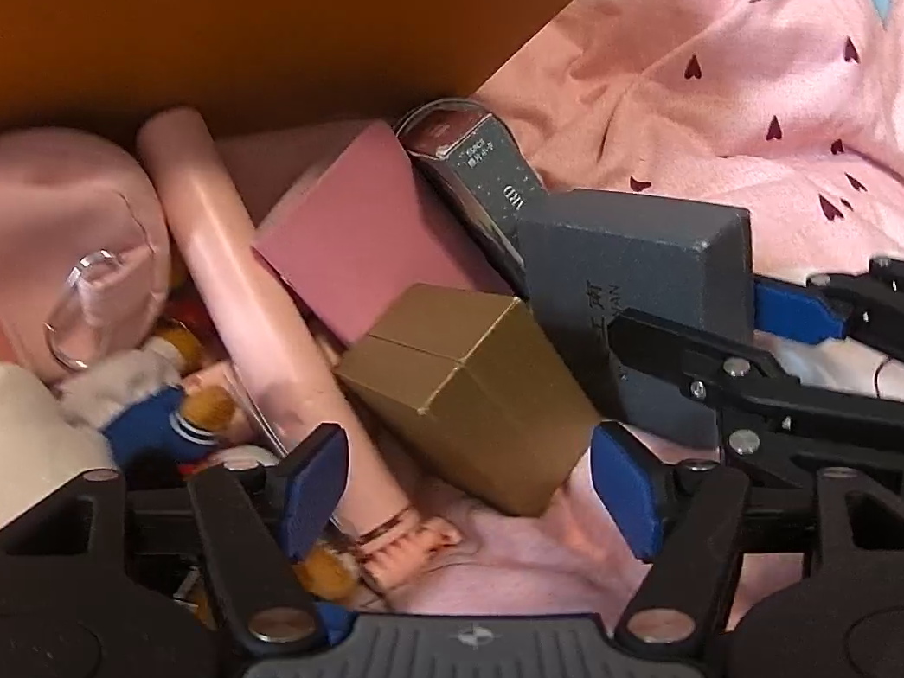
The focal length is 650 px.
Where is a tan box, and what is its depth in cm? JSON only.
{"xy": [463, 375], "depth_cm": 16.9}
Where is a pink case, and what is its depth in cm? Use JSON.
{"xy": [357, 231], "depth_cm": 21.7}
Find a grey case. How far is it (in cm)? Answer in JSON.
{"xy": [602, 254], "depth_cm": 18.7}
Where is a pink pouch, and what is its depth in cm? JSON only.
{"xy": [49, 219], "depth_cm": 16.4}
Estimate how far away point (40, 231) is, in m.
0.16
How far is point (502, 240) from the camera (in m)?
0.23
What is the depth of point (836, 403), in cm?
13.1
